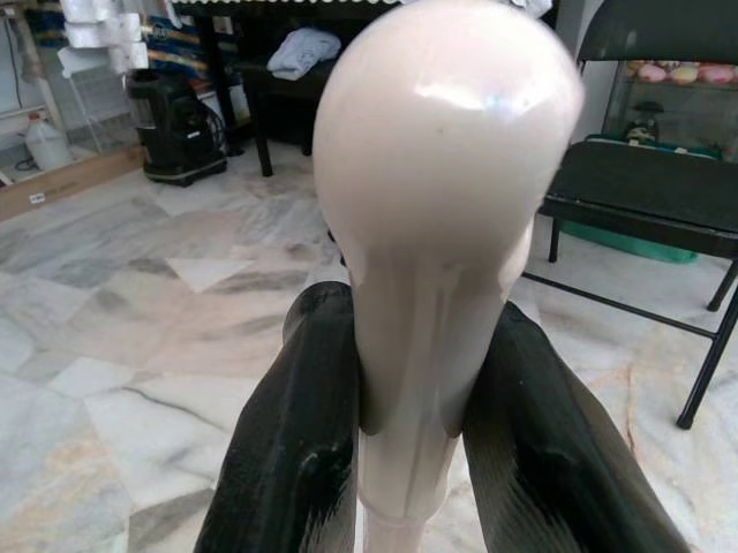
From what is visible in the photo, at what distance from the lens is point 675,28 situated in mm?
912

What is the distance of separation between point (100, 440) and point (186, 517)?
27.5 centimetres

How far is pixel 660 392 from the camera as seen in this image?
3.203 ft

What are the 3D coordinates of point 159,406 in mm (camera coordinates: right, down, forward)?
(-456, 285, 1008)

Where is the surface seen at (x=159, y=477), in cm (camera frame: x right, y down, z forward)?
(-39.8, 38.3, 87.8)

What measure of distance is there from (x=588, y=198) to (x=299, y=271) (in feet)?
2.697

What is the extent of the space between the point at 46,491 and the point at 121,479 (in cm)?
13.4

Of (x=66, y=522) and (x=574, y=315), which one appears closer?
(x=66, y=522)

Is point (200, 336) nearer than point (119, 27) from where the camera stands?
Yes

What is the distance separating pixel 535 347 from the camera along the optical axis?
0.071 m

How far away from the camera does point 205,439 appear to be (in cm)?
93.6

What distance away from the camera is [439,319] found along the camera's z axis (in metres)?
0.062

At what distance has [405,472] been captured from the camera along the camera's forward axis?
94 mm

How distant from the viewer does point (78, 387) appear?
1.064 meters

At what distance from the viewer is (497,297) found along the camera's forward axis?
0.063 m

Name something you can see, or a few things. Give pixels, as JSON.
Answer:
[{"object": "broom handle", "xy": [434, 289]}]

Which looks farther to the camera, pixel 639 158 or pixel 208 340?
pixel 208 340

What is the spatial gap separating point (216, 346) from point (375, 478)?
1.124 meters
